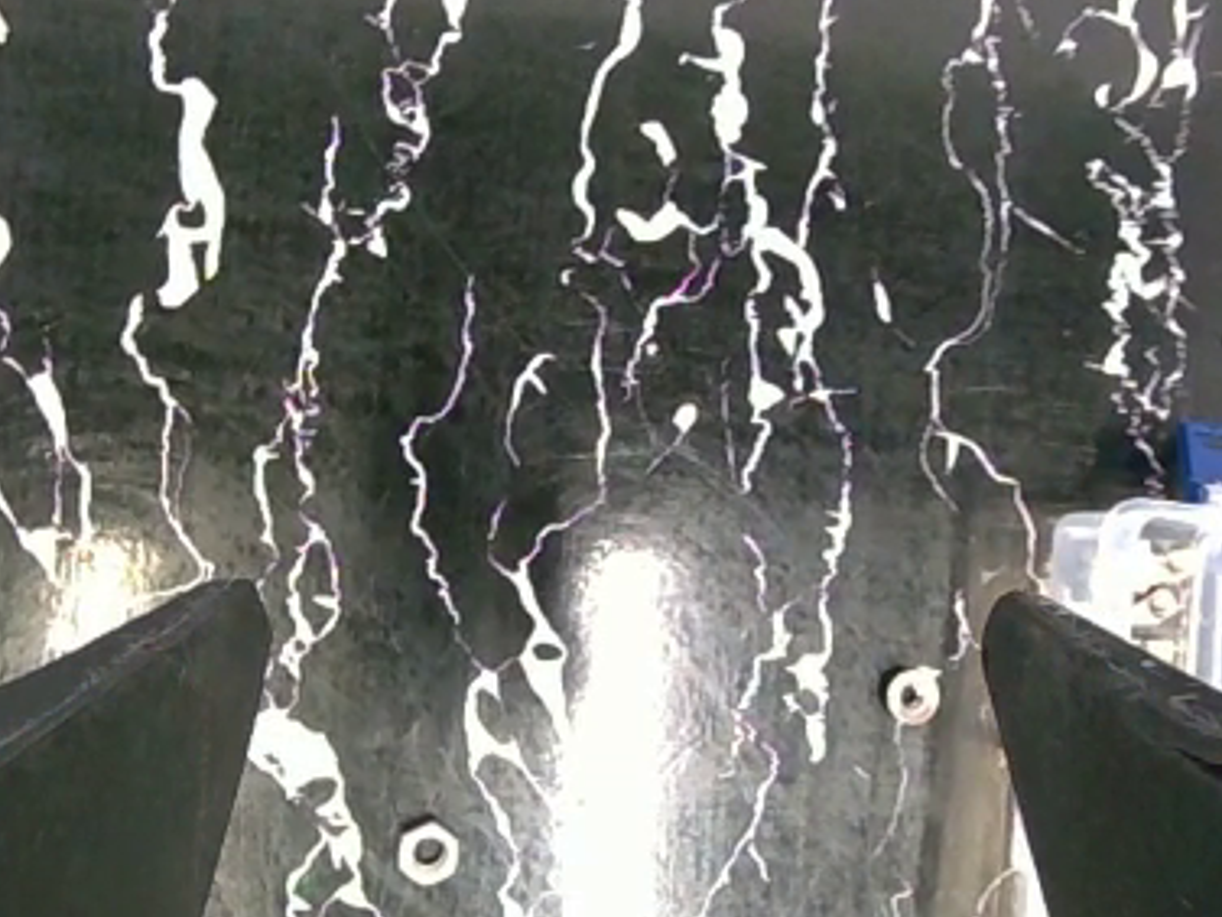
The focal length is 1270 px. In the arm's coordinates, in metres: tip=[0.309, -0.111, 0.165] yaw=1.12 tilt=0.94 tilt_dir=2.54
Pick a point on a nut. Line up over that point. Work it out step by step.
Nut: pixel (424, 847)
Where the gripper would land: (494, 576)
Error right in the image ~ -0.015 m
Error up in the image ~ -0.063 m
Image right, in the arm's axes = (cos(yaw), sin(yaw)) = (cos(1.12), sin(1.12)) = (0.436, 0.900)
Image up, in the arm's axes = (-sin(yaw), cos(yaw)) = (-0.900, 0.436)
Move = error right * image right + error up * image up = -0.015 * (0.436, 0.900) + (-0.063) * (-0.900, 0.436) = (0.050, -0.041) m
Goal = tip + move = (0.309, -0.111) + (0.050, -0.041) = (0.359, -0.152) m
Distance to move = sqrt(0.050**2 + (-0.041)**2) = 0.065 m
Lined up already (within 0.02 m)? 0.065 >= 0.02, so no
